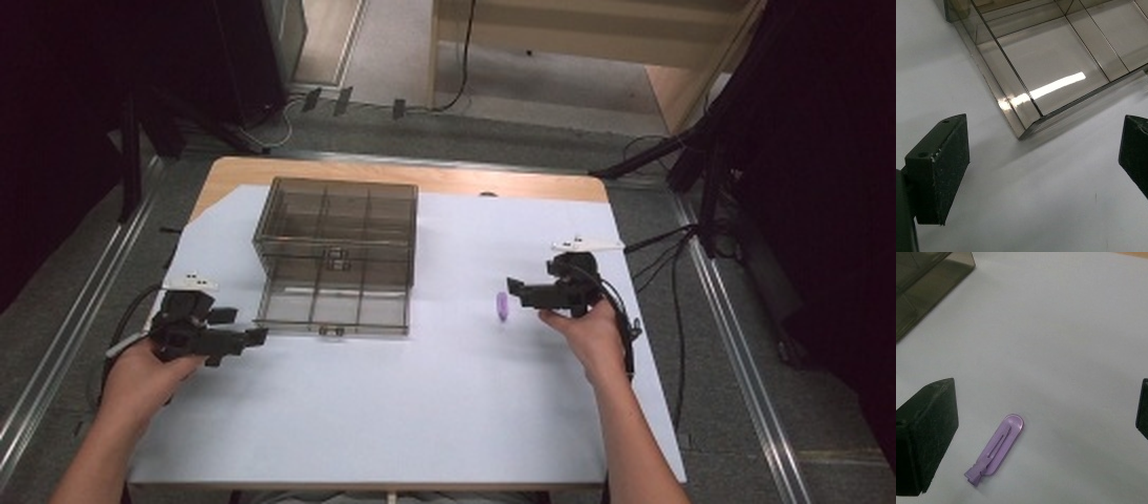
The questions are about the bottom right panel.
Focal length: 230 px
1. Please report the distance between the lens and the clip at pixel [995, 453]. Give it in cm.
Around 15 cm.
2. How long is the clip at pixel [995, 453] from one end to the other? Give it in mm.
Around 54 mm.
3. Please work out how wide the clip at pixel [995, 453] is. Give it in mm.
Around 14 mm.
